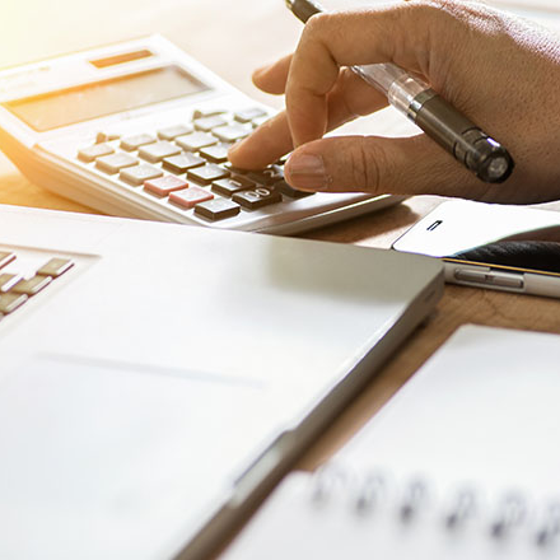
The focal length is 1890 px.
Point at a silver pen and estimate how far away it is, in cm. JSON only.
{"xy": [421, 105], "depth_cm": 72.5}
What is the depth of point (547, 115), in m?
0.716
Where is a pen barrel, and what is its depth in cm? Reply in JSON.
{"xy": [461, 138], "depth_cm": 70.7}
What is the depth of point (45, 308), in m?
0.634
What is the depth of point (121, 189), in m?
0.754
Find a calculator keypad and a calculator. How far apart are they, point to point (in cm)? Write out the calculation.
Calculator keypad: at (194, 166), depth ≈ 77.0 cm
Calculator: at (143, 139), depth ≈ 79.5 cm
Offset in the image plane ≈ 2.5 cm
Depth offset = 79.5 − 77.0 = 2.5 cm
Straight-line distance = √(offset in the image plane² + depth offset²) = √(2.5² + 2.5²) = 3.5 cm
